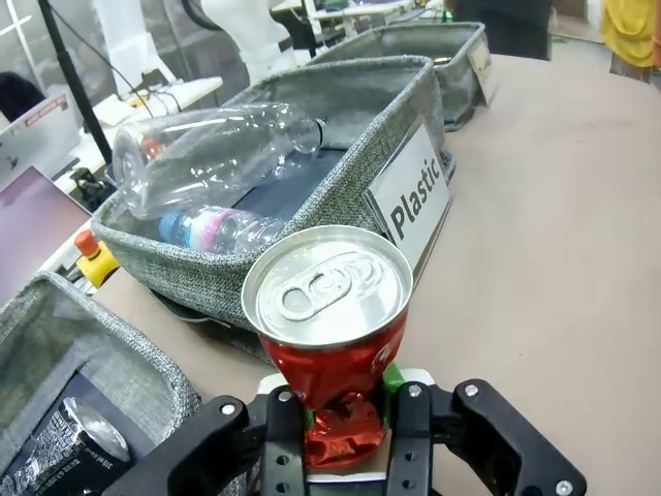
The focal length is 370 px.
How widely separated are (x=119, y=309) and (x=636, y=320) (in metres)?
0.431

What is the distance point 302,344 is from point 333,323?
0.034 feet

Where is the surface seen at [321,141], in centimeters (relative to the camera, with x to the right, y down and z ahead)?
(-1.1, -13.3, 41.9)

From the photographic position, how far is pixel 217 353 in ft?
0.843

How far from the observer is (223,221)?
10.87 inches

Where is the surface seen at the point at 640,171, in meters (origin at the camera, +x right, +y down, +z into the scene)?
(0.344, -0.094, 0.306)

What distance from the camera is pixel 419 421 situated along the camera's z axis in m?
0.101

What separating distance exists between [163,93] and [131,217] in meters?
0.928

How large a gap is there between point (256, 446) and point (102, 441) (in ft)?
0.436

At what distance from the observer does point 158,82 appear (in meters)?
1.037

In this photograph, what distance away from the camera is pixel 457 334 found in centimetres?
23.1

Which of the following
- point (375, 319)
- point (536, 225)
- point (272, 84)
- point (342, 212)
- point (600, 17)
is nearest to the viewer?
point (375, 319)

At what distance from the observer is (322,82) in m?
0.396

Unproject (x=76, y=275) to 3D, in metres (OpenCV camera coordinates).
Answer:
(-0.483, 0.037, 0.597)

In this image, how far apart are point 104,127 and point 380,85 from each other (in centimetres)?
96.2

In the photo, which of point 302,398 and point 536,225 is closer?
point 302,398

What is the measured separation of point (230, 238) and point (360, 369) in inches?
7.15

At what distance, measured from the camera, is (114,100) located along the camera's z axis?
3.242ft

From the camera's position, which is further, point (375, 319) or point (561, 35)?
point (561, 35)

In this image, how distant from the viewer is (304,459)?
0.091m

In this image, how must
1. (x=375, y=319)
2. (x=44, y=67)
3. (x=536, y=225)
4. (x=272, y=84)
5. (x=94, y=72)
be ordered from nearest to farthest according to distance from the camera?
(x=375, y=319)
(x=536, y=225)
(x=272, y=84)
(x=44, y=67)
(x=94, y=72)

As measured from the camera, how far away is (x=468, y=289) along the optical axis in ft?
0.836

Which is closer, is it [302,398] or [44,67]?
[302,398]
